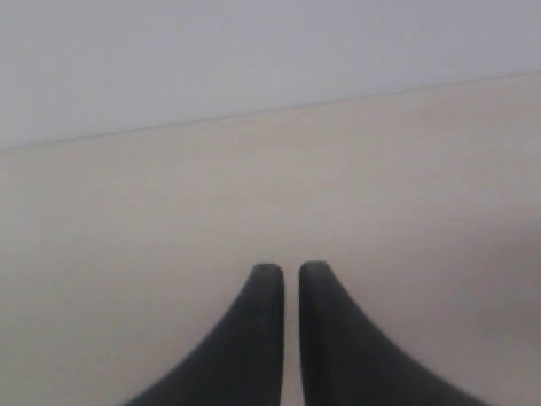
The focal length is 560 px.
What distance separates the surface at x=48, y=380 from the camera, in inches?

15.3 inches

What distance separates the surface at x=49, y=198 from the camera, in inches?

24.3 inches

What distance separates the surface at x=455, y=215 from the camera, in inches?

17.9 inches

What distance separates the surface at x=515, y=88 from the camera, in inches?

25.0 inches

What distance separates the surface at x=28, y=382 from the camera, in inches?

15.3 inches

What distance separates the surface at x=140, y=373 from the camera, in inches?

14.8 inches

